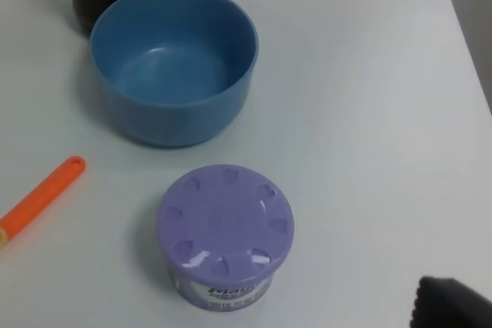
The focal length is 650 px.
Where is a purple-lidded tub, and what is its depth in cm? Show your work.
Pixel: (224, 236)
Edge pixels: (204, 167), (251, 304)
Size in the image = √((251 - 204)² + (304 - 167)²) = 145 px
Physical size ≈ 8.4 cm
Depth = focal length × physical size / size in the image = 650 × 8.4 / 145 = 37.7 cm
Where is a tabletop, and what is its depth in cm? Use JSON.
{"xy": [379, 66], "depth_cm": 50.5}
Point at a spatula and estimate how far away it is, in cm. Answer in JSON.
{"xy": [6, 220], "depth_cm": 41.0}
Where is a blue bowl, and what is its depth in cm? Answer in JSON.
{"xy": [173, 63], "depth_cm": 49.3}
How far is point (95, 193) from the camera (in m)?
0.435
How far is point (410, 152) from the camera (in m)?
0.457
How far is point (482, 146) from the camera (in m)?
0.461
